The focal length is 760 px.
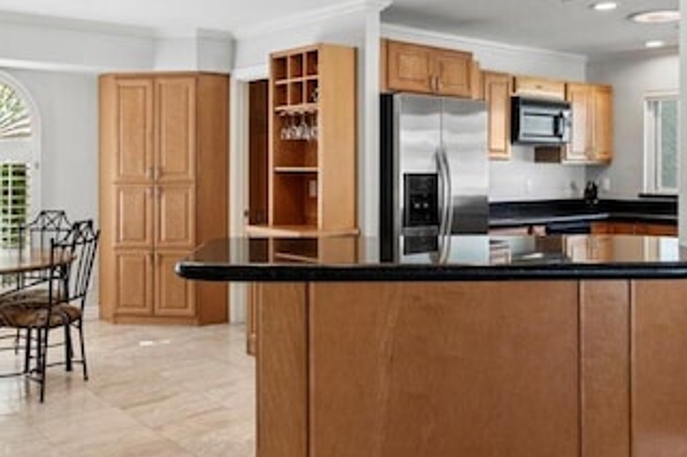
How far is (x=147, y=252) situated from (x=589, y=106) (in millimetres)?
4393

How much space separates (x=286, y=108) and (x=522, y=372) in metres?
3.24

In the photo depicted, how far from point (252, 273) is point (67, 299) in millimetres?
2659

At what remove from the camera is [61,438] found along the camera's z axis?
12.2 ft

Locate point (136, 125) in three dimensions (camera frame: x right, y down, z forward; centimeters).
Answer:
(-178, -89, 645)

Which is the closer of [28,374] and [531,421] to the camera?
[531,421]

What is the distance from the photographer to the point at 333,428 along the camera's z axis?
106 inches

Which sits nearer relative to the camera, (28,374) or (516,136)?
(28,374)

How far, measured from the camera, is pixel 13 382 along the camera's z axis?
186 inches

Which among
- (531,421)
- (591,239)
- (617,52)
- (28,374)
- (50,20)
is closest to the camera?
(531,421)

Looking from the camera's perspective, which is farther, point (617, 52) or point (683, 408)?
point (617, 52)

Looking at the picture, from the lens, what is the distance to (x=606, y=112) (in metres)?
7.60

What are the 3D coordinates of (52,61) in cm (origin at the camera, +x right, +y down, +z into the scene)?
(-234, -135, 600)

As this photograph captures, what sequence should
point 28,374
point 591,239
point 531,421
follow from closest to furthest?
point 531,421
point 591,239
point 28,374

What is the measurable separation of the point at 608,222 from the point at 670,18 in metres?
2.46

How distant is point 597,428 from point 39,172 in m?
5.26

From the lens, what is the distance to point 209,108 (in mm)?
6427

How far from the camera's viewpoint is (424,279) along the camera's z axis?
2.65 metres

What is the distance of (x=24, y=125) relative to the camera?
644 centimetres

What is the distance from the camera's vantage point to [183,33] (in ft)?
20.6

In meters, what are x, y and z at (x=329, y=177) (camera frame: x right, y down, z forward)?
(-0.10, -0.35, 5.15)

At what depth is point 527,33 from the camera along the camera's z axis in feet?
20.6

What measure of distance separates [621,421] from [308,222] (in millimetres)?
3488
